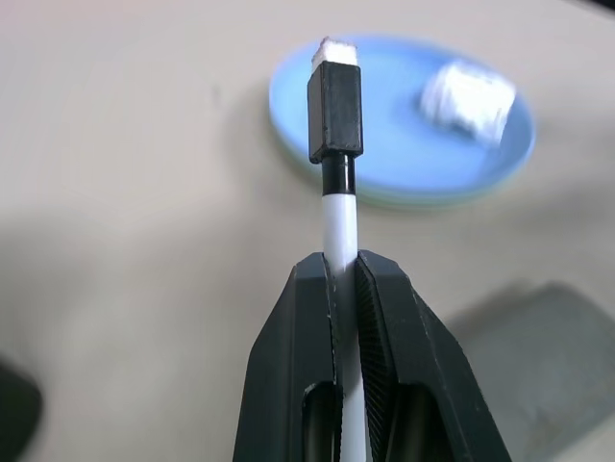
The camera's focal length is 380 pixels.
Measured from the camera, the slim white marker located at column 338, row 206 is 4.0 inches away.
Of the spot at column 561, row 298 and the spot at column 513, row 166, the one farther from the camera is the spot at column 513, row 166.
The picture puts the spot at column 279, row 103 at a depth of 10.9 inches.
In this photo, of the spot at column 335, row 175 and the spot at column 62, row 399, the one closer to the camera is the spot at column 335, row 175.
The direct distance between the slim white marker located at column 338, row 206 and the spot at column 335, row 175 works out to 0.4 inches.
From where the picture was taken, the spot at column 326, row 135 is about 4.1 inches away.
